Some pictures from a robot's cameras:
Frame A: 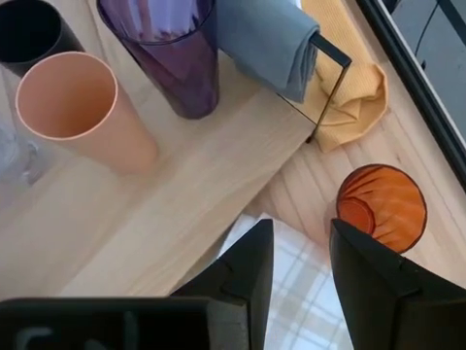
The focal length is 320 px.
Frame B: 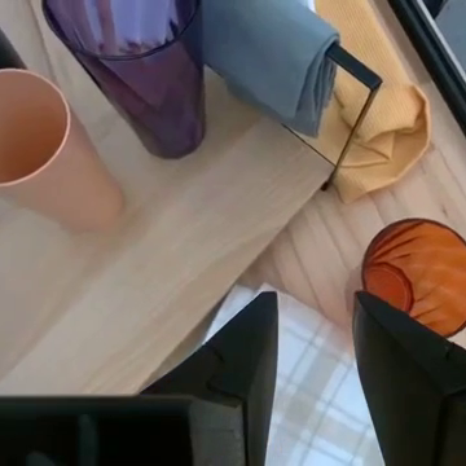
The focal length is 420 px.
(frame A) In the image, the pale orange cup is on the left.
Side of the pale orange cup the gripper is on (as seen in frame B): right
